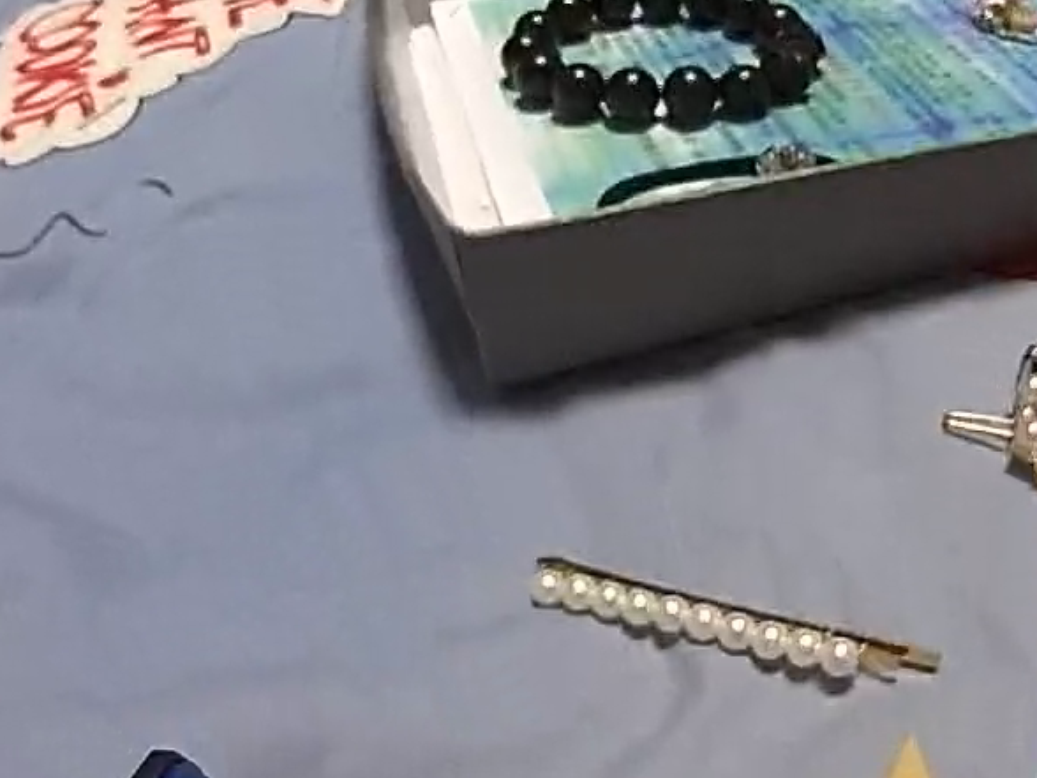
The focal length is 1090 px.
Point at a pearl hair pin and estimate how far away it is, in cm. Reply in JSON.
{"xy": [579, 588], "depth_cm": 17.5}
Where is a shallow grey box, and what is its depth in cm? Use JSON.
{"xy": [559, 293], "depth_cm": 19.6}
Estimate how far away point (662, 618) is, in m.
0.169
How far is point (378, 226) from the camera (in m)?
0.253
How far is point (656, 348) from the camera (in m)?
0.213
